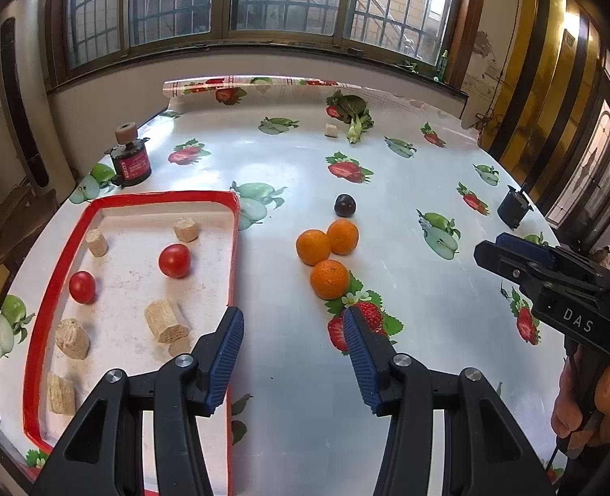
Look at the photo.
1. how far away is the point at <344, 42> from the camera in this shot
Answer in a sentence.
The point at <344, 42> lies at roughly 0.959 m from the camera.
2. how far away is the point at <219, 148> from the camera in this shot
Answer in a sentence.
The point at <219, 148> lies at roughly 0.384 m from the camera.
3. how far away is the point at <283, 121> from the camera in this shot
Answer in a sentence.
The point at <283, 121> lies at roughly 0.482 m from the camera.
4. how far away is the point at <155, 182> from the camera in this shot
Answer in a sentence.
The point at <155, 182> lies at roughly 0.312 m from the camera.
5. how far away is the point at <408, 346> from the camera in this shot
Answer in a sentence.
The point at <408, 346> lies at roughly 0.209 m from the camera.
